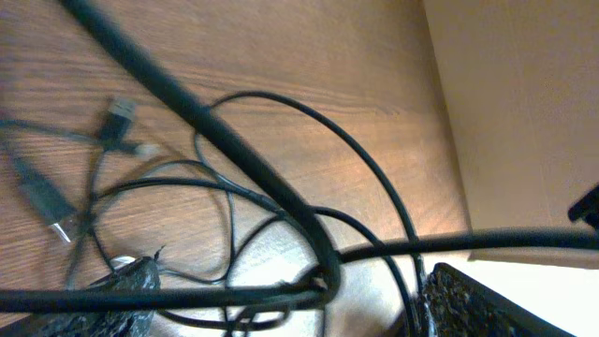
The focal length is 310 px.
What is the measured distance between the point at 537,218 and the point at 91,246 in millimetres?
934

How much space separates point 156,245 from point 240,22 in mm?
222

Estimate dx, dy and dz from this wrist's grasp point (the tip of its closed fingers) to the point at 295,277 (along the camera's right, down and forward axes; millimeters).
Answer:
(-4, 74, 206)

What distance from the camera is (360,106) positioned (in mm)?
463

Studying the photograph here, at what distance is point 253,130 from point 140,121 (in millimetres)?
103

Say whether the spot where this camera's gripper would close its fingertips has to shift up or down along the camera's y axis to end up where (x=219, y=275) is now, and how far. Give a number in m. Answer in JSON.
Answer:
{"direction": "down", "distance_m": 0.050}

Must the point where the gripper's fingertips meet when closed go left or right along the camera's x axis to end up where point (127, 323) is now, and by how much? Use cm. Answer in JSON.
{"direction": "left", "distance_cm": 4.4}

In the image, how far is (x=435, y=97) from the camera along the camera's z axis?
2.586 feet

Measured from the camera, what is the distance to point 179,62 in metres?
0.242

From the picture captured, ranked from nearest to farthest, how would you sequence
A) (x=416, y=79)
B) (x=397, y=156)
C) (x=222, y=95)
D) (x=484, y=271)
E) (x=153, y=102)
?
(x=153, y=102) → (x=222, y=95) → (x=397, y=156) → (x=416, y=79) → (x=484, y=271)

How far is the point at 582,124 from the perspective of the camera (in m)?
0.684

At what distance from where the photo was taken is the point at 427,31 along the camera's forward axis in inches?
33.24

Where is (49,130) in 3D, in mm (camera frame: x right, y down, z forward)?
(-144, -22, 172)

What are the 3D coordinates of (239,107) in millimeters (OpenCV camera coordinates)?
(-57, -58, 282)

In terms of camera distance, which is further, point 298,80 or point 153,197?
point 298,80

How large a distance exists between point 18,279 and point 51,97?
100 mm

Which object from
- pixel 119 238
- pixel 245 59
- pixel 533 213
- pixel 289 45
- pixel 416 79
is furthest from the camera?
pixel 533 213

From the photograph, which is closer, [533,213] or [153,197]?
[153,197]

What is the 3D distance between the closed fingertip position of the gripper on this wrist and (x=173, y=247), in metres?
0.151

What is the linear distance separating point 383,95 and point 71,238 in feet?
1.596

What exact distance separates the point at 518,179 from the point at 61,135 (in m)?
0.927

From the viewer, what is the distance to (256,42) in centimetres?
31.5

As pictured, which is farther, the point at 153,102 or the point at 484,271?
the point at 484,271

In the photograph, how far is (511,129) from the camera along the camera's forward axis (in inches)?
30.43

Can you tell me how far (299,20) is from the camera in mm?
379

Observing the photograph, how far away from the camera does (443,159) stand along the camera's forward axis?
2.460ft

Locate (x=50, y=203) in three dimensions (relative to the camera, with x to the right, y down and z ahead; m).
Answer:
(-0.139, 0.019, 0.168)
